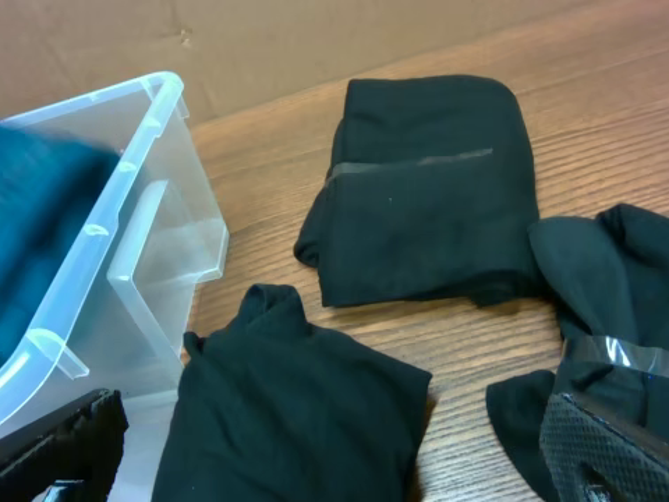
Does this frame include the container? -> Yes
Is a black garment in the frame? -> Yes
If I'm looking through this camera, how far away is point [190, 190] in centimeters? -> Roughly 33.6 centimetres
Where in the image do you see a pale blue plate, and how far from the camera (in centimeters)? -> No pale blue plate in this image
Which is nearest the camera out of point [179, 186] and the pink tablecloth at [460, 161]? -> No pink tablecloth in this image
